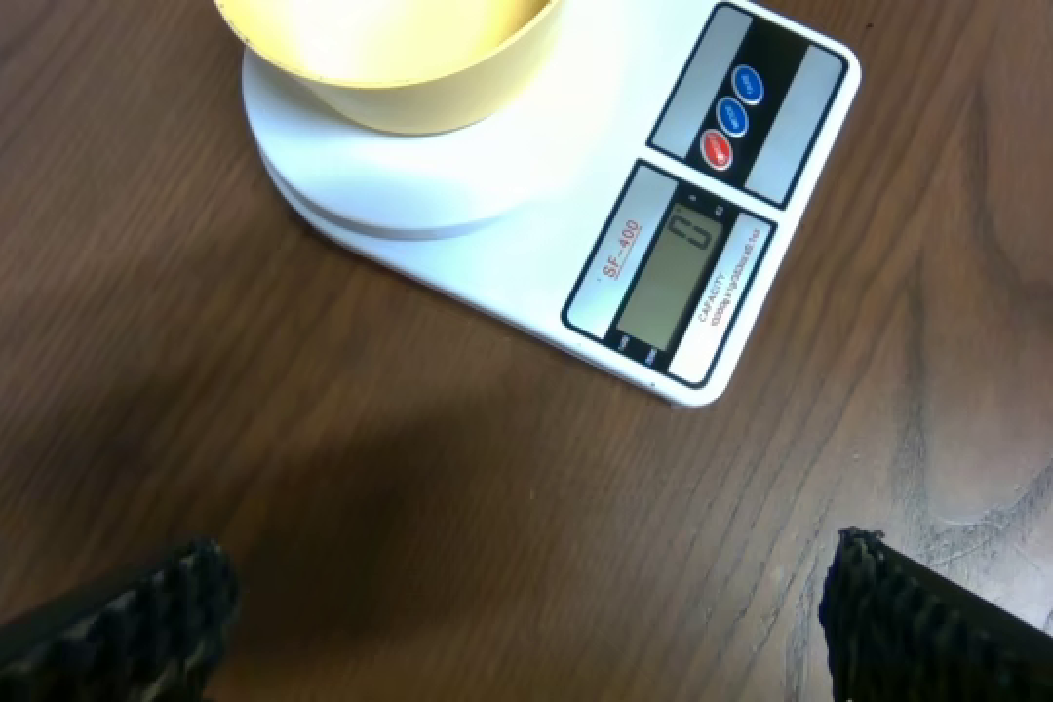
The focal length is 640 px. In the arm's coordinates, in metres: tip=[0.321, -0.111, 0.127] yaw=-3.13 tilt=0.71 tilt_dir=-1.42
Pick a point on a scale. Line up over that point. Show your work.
Scale: at (593, 213)
Going straight down, the gripper lands at: (575, 538)
Error right in the picture: about 0.008 m
Error up in the picture: about 0.112 m
Picture right, in the arm's axes = (cos(yaw), sin(yaw)) = (cos(-3.13), sin(-3.13)) = (-1.000, -0.012)
Picture up, in the arm's axes = (-sin(yaw), cos(yaw)) = (0.012, -1.000)
Move = error right * picture right + error up * picture up = 0.008 * (-1.000, -0.012) + 0.112 * (0.012, -1.000) = (-0.007, -0.112) m
Target = tip + move = (0.321, -0.111) + (-0.007, -0.112) = (0.314, -0.223) m
Length of the move = sqrt((-0.007)^2 + (-0.112)^2) = 0.112 m
Already lined up (within 0.02 m)? 0.112 >= 0.02, so no
